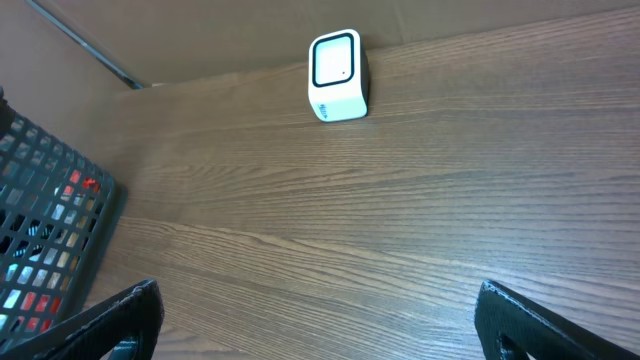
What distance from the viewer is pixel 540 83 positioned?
43.6cm

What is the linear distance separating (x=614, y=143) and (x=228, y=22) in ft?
2.17

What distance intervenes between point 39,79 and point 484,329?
114.8cm

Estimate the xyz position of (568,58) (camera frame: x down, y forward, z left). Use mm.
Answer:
(-163, 435, -341)

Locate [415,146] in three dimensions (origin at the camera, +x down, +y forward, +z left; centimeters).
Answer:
(-4.6, 47.1, -14.3)

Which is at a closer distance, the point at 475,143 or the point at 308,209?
the point at 475,143

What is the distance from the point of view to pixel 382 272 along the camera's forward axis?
0.41 meters

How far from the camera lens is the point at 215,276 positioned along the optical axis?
0.51 meters

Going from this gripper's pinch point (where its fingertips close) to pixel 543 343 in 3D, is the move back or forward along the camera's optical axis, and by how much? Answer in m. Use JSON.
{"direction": "back", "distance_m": 0.028}

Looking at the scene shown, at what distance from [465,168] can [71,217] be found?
2.157 feet

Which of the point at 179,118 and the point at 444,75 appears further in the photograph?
the point at 179,118

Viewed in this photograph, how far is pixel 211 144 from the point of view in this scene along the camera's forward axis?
67.5 centimetres

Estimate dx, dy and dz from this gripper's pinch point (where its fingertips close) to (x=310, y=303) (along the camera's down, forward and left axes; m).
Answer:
(0.130, 0.331, 0.008)

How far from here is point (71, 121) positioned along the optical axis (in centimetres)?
93.2

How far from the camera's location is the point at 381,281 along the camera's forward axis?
40.2cm

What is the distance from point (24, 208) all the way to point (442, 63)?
0.71 m

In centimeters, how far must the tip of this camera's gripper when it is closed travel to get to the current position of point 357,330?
33.1

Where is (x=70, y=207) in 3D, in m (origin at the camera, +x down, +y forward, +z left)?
(0.052, 0.573, 0.440)

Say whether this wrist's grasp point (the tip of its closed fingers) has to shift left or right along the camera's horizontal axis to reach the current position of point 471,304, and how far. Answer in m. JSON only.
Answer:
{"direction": "right", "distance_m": 0.168}

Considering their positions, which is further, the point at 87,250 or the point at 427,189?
the point at 87,250

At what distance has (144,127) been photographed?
82.5cm

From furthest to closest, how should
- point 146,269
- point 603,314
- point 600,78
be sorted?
point 146,269 → point 600,78 → point 603,314

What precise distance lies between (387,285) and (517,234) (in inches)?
6.27

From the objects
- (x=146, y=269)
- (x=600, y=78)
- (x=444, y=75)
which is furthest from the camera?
(x=146, y=269)

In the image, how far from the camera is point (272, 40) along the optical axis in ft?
2.19

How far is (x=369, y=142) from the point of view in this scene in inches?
19.99

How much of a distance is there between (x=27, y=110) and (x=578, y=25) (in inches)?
46.83
